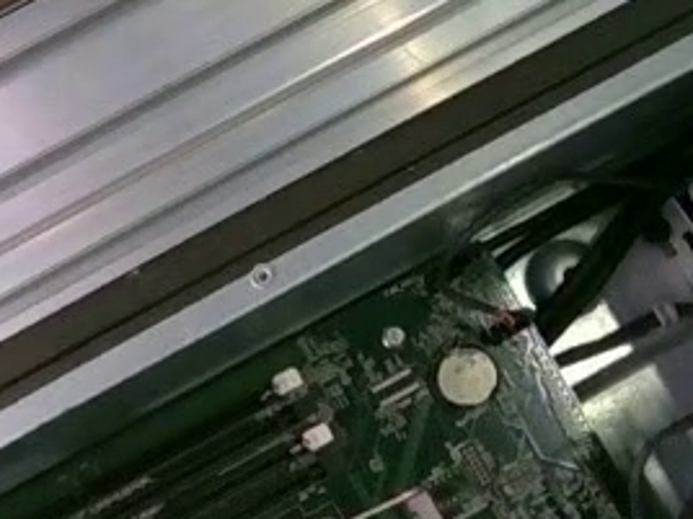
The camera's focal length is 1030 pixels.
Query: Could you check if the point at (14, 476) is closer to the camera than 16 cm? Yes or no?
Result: no
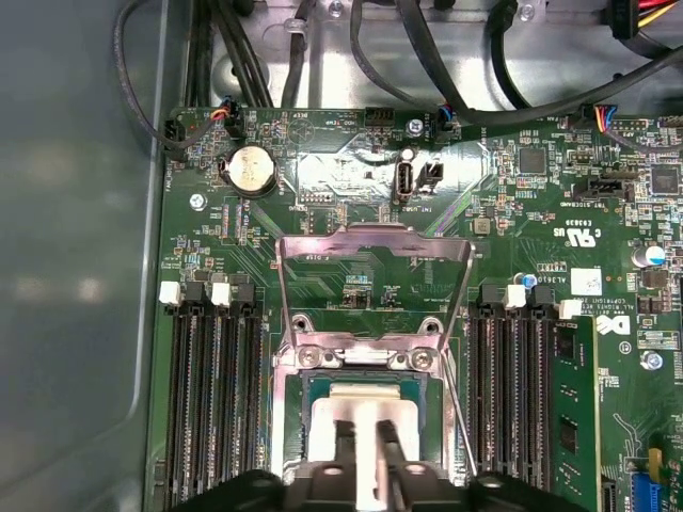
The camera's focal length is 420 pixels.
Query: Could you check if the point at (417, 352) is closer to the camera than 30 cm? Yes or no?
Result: yes
